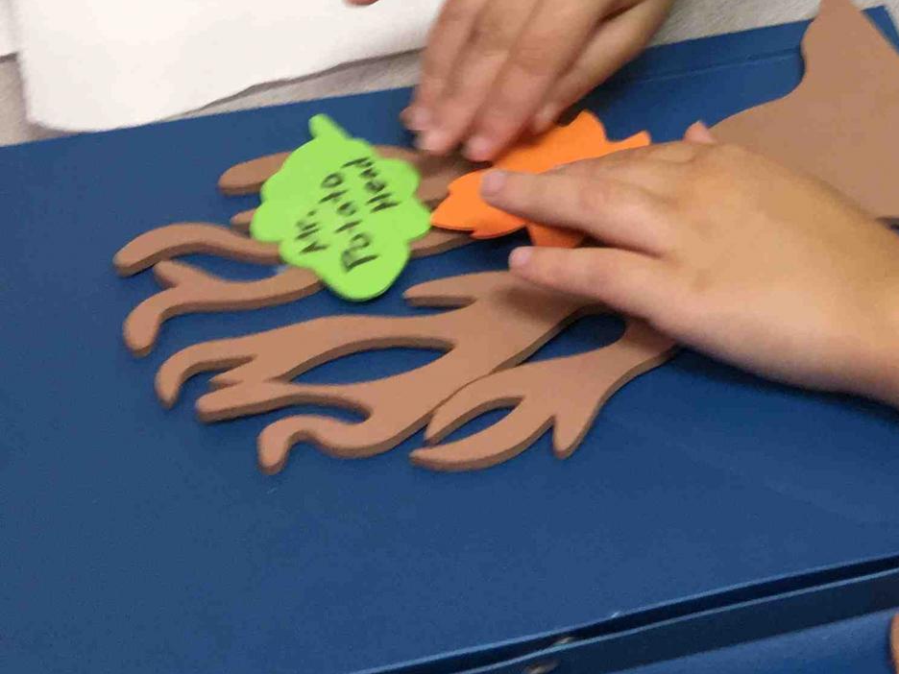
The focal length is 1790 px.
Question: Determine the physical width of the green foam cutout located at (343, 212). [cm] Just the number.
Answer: 4.7

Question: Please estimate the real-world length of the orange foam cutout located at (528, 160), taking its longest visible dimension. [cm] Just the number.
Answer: 6.7

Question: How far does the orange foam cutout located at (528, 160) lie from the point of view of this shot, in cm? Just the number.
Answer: 54.7

